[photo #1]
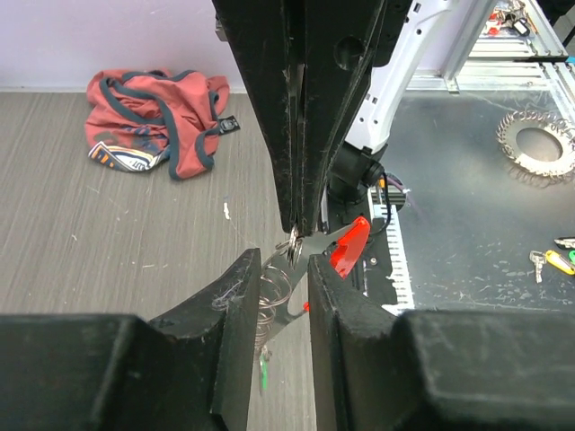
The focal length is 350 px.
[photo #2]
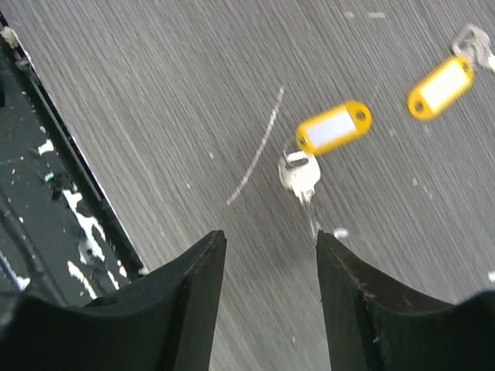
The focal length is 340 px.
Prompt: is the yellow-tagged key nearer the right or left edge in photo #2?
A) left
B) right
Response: B)

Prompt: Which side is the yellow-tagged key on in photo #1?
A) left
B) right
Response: B)

